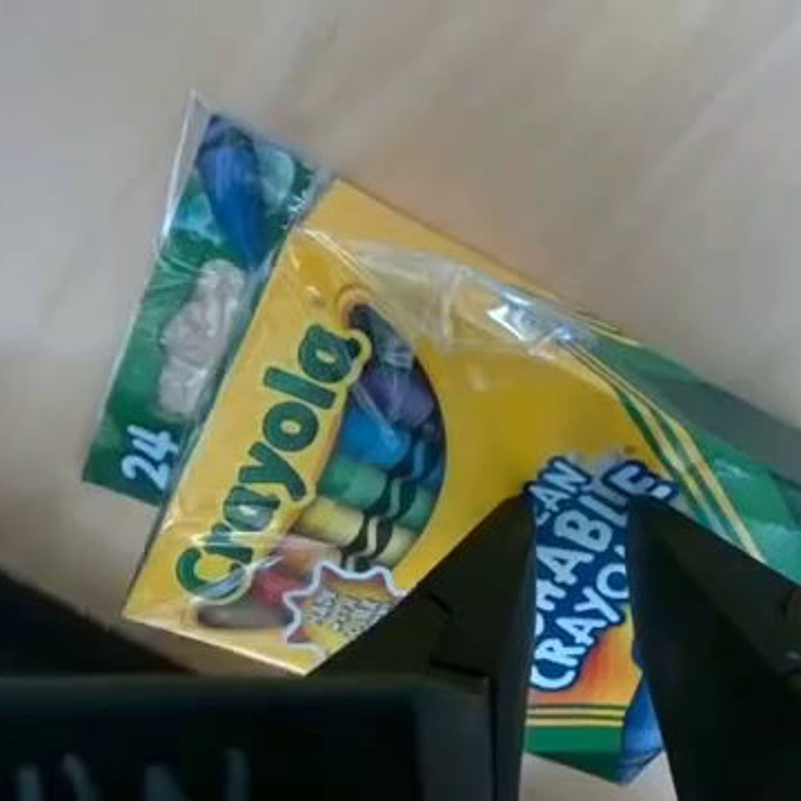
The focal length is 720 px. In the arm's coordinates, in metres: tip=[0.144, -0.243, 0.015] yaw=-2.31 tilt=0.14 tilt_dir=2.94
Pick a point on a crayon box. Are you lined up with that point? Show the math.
Crayon box: pixel (390, 481)
Where the gripper would land: (573, 533)
Gap right in the image ≈ -0.028 m
Gap up in the image ≈ 0.008 m
Image right, in the arm's axes = (cos(yaw), sin(yaw)) = (cos(-2.31), sin(-2.31)) = (-0.674, -0.739)
Image up, in the arm's axes = (-sin(yaw), cos(yaw)) = (0.739, -0.674)
Move = gap right × image right + gap up × image up = -0.028 × (-0.674, -0.739) + 0.008 × (0.739, -0.674) = (0.025, 0.015) m
Target = tip + move = (0.144, -0.243) + (0.025, 0.015) = (0.169, -0.228) m
Distance to move = √(0.025² + 0.015²) = 0.029 m
Lined up (within 0.02 m)? 0.029 ≥ 0.02, so no
